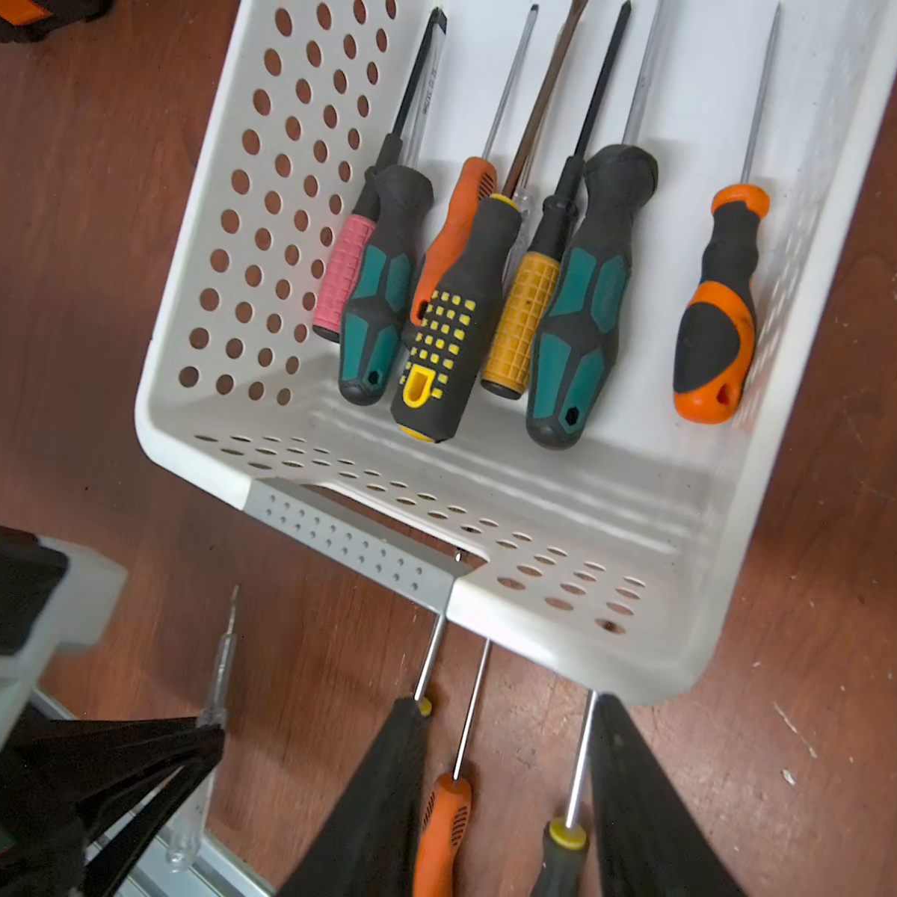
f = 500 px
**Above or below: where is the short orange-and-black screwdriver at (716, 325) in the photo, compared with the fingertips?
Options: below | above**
above

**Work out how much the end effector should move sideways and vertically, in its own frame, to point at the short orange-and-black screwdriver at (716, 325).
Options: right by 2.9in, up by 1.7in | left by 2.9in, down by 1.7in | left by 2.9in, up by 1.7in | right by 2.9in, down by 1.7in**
right by 2.9in, up by 1.7in

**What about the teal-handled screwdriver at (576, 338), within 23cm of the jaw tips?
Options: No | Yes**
Yes

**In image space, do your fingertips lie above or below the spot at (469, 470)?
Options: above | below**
below

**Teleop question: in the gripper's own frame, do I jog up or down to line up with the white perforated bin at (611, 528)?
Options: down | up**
down

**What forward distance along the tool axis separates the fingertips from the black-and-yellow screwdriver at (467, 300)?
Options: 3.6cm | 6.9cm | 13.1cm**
13.1cm

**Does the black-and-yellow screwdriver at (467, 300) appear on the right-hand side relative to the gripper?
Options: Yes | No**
No

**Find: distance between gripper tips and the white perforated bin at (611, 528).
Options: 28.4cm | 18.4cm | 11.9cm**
11.9cm

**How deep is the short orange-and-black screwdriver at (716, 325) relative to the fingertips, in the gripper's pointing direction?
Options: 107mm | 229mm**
107mm

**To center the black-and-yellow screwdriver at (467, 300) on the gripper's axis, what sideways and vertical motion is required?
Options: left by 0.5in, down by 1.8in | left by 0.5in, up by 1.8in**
left by 0.5in, up by 1.8in

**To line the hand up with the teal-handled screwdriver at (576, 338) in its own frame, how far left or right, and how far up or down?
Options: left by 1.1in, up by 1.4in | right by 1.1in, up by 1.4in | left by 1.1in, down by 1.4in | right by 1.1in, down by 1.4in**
right by 1.1in, up by 1.4in

